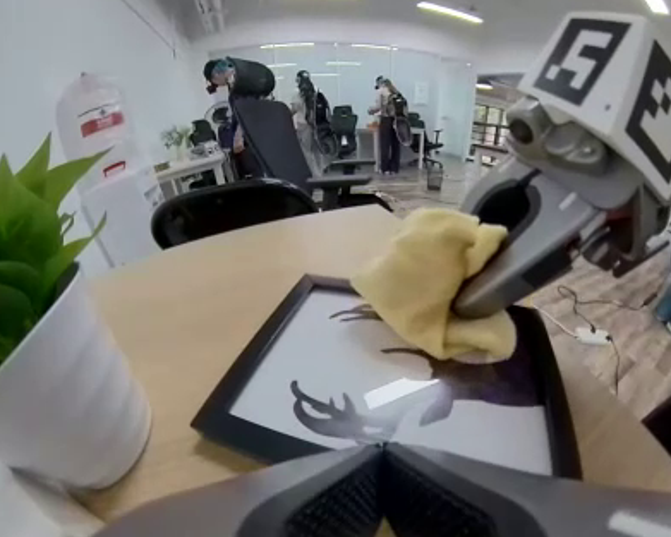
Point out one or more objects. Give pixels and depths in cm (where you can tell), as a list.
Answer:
- white pot (45, 385)
- cloth (435, 283): 14.0 cm

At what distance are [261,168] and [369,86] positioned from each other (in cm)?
427.9

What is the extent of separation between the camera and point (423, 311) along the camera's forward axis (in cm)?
14.2

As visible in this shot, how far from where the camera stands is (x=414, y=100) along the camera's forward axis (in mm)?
4571

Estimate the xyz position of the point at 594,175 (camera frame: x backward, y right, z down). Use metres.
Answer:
(-0.092, 0.126, -0.055)

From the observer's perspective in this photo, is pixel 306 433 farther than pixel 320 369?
No

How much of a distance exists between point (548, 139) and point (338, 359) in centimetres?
18.0

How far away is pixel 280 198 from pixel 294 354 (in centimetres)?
50.5

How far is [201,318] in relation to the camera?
214mm

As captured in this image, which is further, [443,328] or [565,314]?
[565,314]

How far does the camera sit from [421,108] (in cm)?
470.4

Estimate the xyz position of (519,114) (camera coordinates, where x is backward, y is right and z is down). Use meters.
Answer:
(-0.121, 0.101, -0.096)

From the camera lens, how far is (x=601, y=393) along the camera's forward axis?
103 millimetres

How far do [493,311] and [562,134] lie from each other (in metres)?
0.111

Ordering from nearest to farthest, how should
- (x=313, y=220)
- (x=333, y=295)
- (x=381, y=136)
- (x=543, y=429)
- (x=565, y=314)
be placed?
(x=543, y=429) → (x=333, y=295) → (x=313, y=220) → (x=565, y=314) → (x=381, y=136)

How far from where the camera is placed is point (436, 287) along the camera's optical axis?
140 mm

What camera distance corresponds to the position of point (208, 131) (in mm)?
3130

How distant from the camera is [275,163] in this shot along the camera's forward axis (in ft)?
3.564
